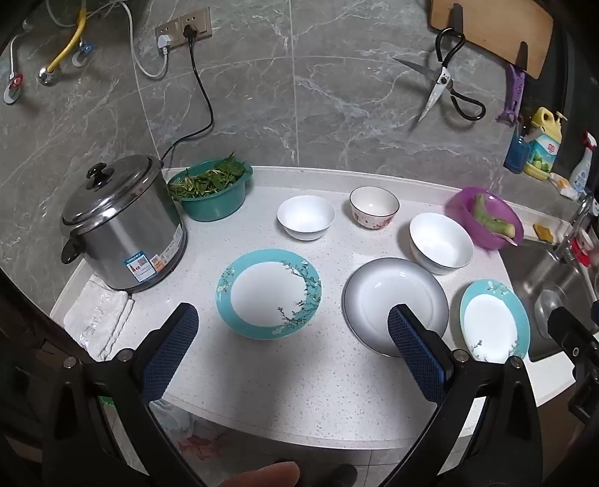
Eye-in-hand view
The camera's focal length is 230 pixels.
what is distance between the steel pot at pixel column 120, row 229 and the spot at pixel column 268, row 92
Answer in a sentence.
The estimated distance from the spot at pixel column 268, row 92 to the steel pot at pixel column 120, row 229 is 39.8 centimetres.
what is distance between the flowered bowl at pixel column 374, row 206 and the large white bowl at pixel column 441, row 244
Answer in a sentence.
The estimated distance from the large white bowl at pixel column 441, row 244 to the flowered bowl at pixel column 374, row 206 is 17.4 centimetres.
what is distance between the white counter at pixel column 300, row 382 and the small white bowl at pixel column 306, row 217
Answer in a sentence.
The estimated distance from the small white bowl at pixel column 306, row 217 to the white counter at pixel column 300, row 382 is 32.1 centimetres.
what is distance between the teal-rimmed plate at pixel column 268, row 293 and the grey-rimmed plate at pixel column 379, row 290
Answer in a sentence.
The estimated distance from the grey-rimmed plate at pixel column 379, row 290 to the teal-rimmed plate at pixel column 268, row 293 is 18.5 centimetres.
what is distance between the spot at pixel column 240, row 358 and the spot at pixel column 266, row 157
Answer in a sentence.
The estimated distance from the spot at pixel column 266, row 157 to the spot at pixel column 240, row 358 is 45.5 centimetres.
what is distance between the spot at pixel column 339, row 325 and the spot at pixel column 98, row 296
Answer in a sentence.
The estimated distance from the spot at pixel column 98, row 296 to the spot at pixel column 339, row 325 is 46.6 centimetres.
